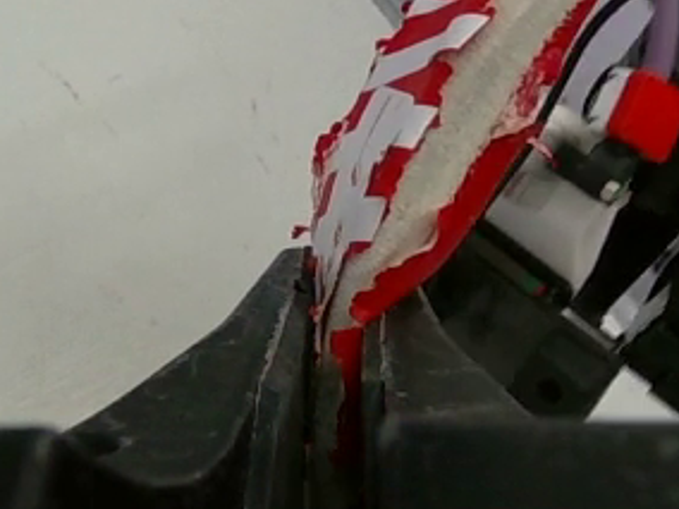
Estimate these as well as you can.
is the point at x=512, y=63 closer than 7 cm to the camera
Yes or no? no
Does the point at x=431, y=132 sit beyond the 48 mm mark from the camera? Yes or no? yes
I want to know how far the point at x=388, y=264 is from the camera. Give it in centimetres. 11.1 cm
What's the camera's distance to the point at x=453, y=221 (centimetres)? 11.3 cm
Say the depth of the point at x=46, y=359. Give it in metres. 0.520 m
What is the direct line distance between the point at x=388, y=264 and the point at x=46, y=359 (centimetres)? 44.4 cm
